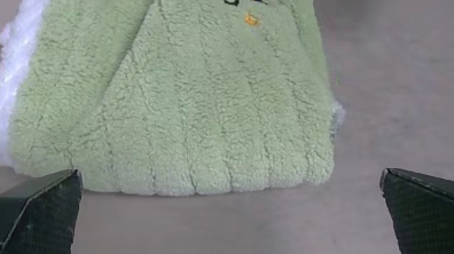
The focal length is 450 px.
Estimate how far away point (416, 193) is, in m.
0.09
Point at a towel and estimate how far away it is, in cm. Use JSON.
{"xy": [162, 71], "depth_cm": 16.2}
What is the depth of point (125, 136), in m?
0.15
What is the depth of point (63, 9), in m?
0.18
